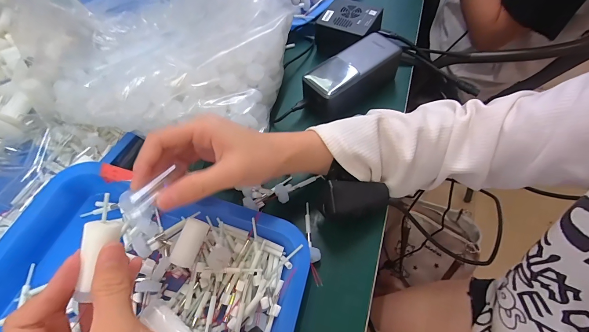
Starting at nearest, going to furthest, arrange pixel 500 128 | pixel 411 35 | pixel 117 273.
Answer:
pixel 117 273, pixel 500 128, pixel 411 35

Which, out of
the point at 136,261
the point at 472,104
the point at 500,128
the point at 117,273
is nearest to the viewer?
the point at 117,273

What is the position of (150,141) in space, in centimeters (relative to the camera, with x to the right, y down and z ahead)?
(-10.8, -1.9, 21.0)

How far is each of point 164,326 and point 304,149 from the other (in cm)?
18.6

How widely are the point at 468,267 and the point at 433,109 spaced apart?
625mm

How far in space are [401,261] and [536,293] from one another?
0.64 m

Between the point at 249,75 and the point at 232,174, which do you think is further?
the point at 249,75

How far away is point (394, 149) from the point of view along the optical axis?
0.27m

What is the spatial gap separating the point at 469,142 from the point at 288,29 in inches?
10.05

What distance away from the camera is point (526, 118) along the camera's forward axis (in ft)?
0.77

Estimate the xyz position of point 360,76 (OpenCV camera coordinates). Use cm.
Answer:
(7.9, -10.7, 33.5)

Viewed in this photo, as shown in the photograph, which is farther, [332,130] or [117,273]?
[332,130]

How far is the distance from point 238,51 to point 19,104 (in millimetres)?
266

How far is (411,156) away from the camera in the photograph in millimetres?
271

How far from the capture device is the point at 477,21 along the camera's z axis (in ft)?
2.03

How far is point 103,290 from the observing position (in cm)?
16.4

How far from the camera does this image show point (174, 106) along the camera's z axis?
29.8 centimetres

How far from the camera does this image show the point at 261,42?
0.33 metres

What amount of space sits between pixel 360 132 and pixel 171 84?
0.20 metres

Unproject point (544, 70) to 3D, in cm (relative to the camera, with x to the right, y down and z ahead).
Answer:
(60.8, -23.2, 67.9)

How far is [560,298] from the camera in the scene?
25.4 centimetres

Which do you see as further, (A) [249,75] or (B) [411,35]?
(B) [411,35]

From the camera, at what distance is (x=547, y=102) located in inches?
9.03
